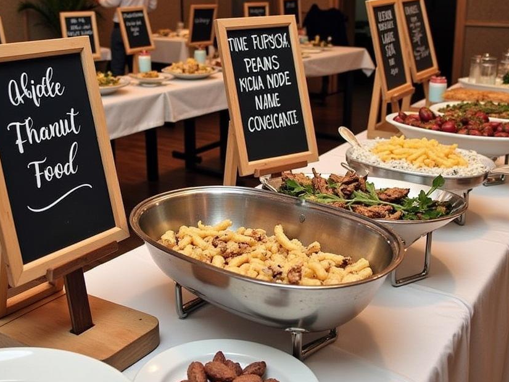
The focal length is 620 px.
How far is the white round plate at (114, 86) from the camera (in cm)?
340.6
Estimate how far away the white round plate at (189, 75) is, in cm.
396.5
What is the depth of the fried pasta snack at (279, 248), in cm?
102.2
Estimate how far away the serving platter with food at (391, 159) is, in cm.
149.3
